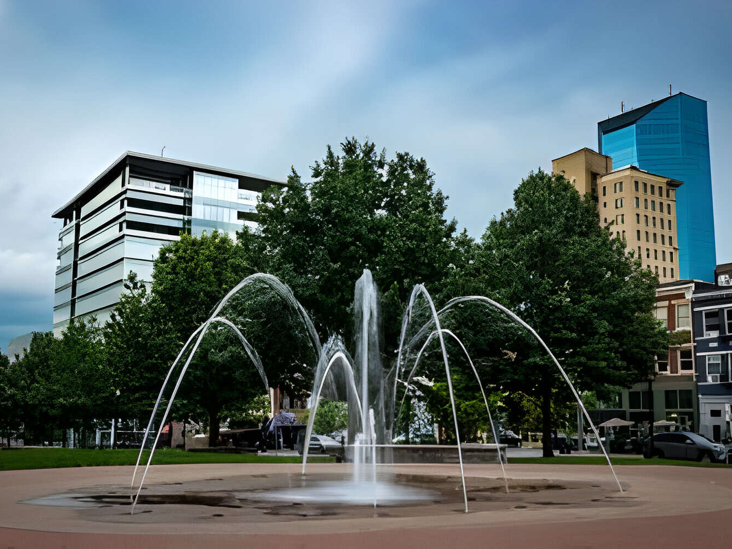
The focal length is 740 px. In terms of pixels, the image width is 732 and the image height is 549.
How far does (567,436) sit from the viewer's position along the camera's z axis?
246ft

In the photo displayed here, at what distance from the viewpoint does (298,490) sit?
57.5ft

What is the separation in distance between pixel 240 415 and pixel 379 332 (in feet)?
124

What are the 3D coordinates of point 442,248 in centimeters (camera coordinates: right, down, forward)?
(397, -135, 3814)

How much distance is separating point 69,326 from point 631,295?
2025 inches

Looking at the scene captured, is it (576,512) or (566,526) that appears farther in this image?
(576,512)

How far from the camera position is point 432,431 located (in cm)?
4793

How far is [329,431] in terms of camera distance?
60.4 metres

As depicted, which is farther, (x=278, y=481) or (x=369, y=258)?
(x=369, y=258)

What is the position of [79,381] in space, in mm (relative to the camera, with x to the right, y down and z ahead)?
(-19921, 7459, 51154)

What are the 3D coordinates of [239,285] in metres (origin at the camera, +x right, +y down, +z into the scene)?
(-3.97, 0.35, 23.14)

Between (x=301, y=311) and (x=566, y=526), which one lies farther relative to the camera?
(x=301, y=311)

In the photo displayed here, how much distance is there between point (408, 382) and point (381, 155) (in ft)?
50.3

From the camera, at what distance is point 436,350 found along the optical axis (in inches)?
1462

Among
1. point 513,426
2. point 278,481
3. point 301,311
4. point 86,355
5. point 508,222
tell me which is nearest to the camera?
point 278,481

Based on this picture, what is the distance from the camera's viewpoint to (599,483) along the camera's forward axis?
20125 millimetres

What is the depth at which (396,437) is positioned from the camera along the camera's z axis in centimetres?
4332

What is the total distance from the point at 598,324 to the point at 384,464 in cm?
1346

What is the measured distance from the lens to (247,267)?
4097cm

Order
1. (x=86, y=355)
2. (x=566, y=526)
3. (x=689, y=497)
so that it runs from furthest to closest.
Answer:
1. (x=86, y=355)
2. (x=689, y=497)
3. (x=566, y=526)

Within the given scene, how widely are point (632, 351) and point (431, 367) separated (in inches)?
519

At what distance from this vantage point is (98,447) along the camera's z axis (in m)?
59.8

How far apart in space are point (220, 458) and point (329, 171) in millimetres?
15719
